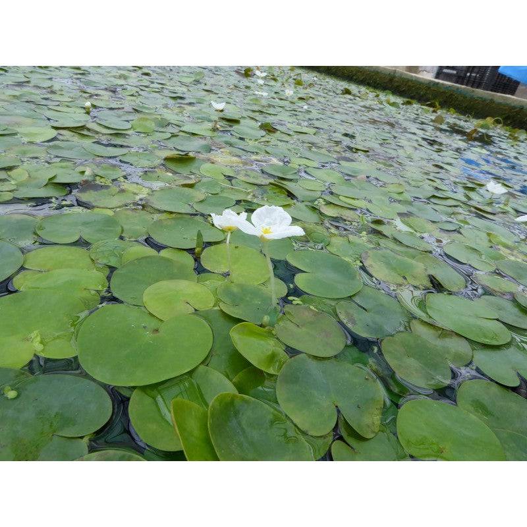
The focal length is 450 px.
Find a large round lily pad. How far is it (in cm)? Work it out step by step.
Location: (140, 345)
Edge pixels: (77, 346), (211, 344)
Size in the image = √((211 − 77)² + (346 − 344)²) = 134 px
Physical size ≈ 6.6 cm
Distance from the camera = focal length × physical size / size in the image = 450 × 6.6 / 134 = 22.2 cm
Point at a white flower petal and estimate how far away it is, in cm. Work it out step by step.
Location: (271, 217)
Edge pixels: (251, 216), (292, 219)
Size in the image = √((292 − 251)² + (219 − 216)²) = 41 px
Physical size ≈ 2.3 cm
Distance from the camera = focal length × physical size / size in the image = 450 × 2.3 / 41 = 25.2 cm
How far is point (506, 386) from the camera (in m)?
0.242
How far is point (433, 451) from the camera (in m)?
0.206
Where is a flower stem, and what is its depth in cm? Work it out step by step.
Location: (270, 272)
Edge pixels: (265, 240), (275, 305)
Size in the image = √((275 − 265)² + (305 − 240)²) = 66 px
Physical size ≈ 3.6 cm
Distance from the camera = focal length × physical size / size in the image = 450 × 3.6 / 66 = 24.5 cm
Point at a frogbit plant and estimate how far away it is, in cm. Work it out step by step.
Location: (271, 231)
Edge pixels: (267, 205), (273, 305)
Size in the image = √((273 − 267)² + (305 − 205)²) = 100 px
Physical size ≈ 5.5 cm
Distance from the camera = focal length × physical size / size in the image = 450 × 5.5 / 100 = 24.8 cm
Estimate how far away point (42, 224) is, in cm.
29.7
